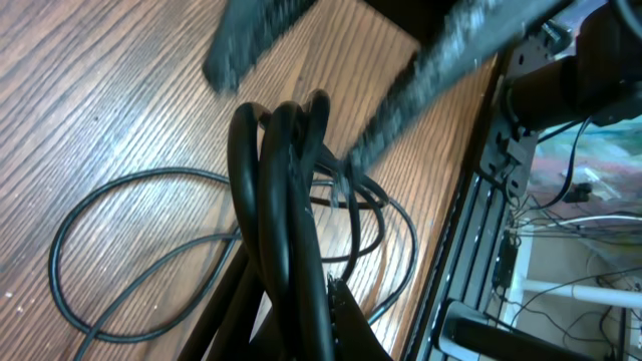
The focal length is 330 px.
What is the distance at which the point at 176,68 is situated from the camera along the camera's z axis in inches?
9.81

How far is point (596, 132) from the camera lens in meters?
1.123

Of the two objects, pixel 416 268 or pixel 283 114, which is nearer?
pixel 283 114

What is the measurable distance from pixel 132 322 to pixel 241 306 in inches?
7.55

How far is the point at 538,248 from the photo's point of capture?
63.24 inches

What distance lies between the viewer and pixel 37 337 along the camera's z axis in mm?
196

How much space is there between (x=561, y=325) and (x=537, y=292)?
15.5cm

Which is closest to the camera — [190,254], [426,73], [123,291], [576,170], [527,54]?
[426,73]

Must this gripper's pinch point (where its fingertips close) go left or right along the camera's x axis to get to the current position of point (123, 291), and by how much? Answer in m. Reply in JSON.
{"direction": "left", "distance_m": 0.126}

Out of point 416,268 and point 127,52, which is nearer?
point 127,52

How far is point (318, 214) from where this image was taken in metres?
0.280

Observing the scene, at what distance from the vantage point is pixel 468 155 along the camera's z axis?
0.359 metres

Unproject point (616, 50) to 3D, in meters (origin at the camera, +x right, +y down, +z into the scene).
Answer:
(0.226, -0.100, 0.248)

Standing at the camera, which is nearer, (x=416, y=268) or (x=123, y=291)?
(x=123, y=291)

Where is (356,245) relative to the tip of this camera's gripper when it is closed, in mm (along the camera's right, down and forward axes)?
(31, 22, 187)

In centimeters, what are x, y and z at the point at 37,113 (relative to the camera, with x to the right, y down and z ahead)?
(-18.6, -4.4, 21.1)

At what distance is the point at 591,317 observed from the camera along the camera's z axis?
140.9 cm

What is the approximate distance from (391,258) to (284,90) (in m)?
0.180

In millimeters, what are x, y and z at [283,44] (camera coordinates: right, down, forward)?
(-34, -121, 288)

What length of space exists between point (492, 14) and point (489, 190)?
0.995 ft

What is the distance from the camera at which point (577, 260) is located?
151.8 cm

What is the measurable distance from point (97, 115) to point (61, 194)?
2.25 inches

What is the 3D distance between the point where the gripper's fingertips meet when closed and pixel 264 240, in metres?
0.036

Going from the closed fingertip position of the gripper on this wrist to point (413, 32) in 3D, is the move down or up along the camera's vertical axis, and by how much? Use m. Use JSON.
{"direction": "up", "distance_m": 0.094}

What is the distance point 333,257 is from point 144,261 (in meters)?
0.144

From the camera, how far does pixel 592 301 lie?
1.278m

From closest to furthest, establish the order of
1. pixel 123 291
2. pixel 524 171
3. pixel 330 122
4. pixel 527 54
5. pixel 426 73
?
1. pixel 426 73
2. pixel 123 291
3. pixel 330 122
4. pixel 524 171
5. pixel 527 54
